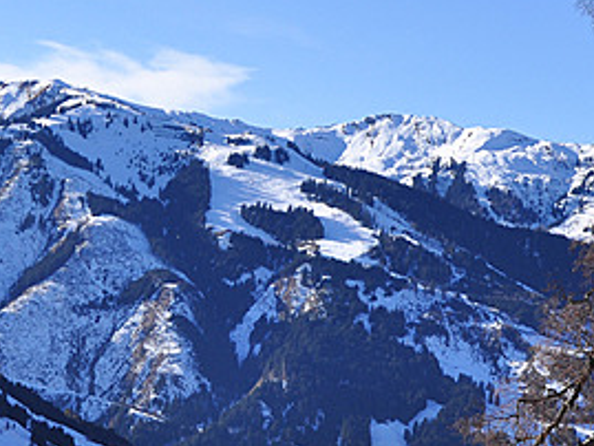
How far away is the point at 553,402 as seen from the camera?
17.6 metres

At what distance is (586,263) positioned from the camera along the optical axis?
18.5 metres

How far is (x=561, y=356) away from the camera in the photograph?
17.8 m

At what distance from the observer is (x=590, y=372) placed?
17376mm

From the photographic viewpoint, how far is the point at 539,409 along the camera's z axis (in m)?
18.0

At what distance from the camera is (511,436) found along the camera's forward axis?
61.6ft

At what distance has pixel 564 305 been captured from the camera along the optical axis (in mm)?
18350

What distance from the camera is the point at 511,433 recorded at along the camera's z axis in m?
19.5
